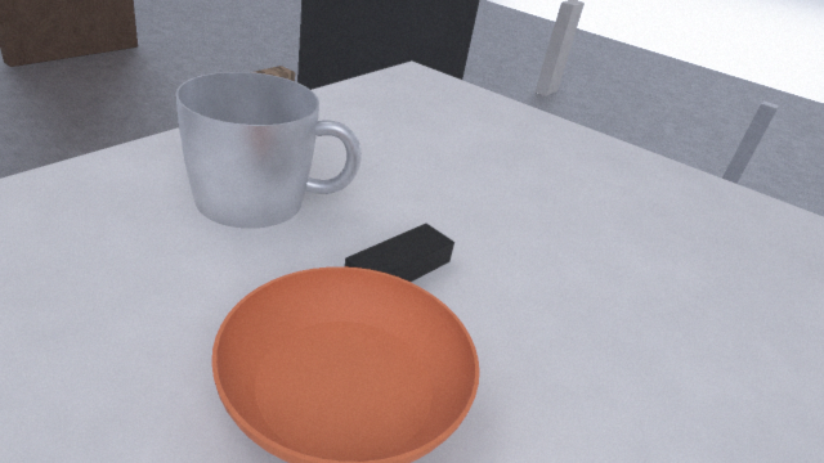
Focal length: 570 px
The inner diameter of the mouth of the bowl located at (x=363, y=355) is 115 mm.
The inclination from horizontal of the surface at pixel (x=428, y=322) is 55 degrees.
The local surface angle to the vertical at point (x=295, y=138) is 2 degrees.
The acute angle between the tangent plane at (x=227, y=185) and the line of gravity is 6 degrees.
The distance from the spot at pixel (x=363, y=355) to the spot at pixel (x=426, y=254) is 87 mm.
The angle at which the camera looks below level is 33 degrees.
